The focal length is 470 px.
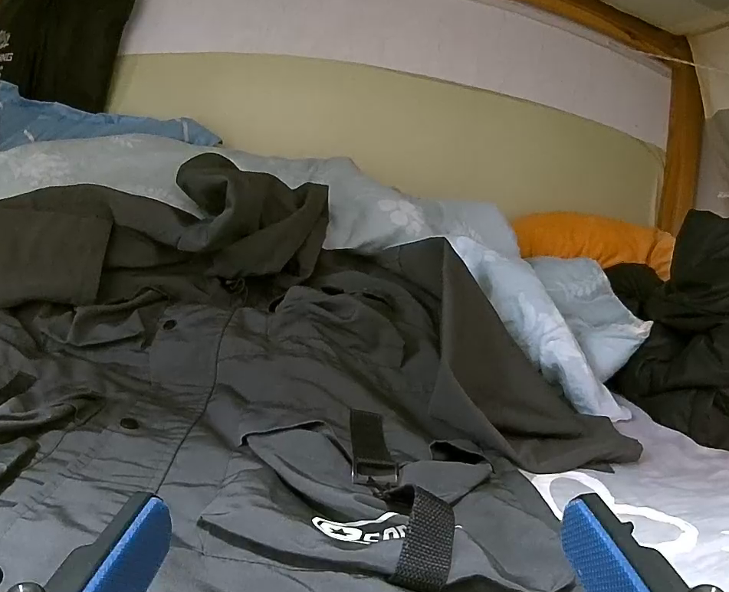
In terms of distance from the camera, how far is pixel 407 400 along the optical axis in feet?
1.352

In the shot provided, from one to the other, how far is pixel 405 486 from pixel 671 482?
0.282 metres

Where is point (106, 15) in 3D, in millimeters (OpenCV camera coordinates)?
(-628, -723, 893)

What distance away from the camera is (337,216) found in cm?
75.2

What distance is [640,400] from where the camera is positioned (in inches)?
21.35

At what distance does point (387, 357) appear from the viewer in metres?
0.460

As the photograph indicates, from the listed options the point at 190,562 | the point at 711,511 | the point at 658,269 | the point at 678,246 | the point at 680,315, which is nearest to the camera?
the point at 190,562

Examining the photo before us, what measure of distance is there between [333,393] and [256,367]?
7.6 cm

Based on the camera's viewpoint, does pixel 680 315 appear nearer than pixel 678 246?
Yes

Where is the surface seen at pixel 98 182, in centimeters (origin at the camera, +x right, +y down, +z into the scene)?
(-41.0, -18.9, 63.8)

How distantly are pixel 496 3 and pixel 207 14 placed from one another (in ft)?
2.331

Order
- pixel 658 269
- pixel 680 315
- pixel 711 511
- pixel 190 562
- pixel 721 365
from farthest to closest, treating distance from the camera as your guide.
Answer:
pixel 658 269 → pixel 680 315 → pixel 721 365 → pixel 711 511 → pixel 190 562

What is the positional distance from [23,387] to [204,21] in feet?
3.258

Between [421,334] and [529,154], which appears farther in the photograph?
[529,154]

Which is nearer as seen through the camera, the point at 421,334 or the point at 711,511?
the point at 711,511

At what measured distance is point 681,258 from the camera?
59.0 cm

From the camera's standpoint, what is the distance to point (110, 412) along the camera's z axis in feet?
1.078

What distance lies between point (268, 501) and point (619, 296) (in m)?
0.768

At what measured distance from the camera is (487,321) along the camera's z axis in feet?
1.531

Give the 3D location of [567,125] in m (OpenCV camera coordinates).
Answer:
(0.509, -0.449, 1.071)

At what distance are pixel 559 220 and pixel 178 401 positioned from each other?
0.865 metres

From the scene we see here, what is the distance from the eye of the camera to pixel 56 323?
45.8 cm

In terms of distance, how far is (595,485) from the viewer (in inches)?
13.05
